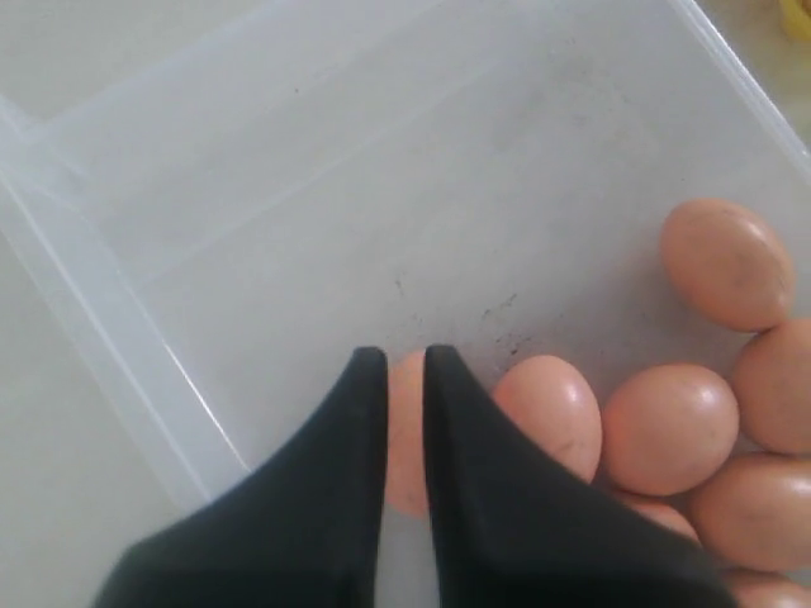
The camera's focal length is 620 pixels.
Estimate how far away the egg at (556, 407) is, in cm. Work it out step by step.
Physical size ≈ 4.1 cm
Endpoints: (515, 366), (601, 451)
Size in the image = √((601 - 515)² + (451 - 366)²) = 121 px
Depth = focal length × physical size / size in the image = 620 × 4.1 / 121 = 21.0 cm
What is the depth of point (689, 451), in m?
0.217
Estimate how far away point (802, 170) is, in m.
0.284
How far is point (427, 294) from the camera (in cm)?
26.7
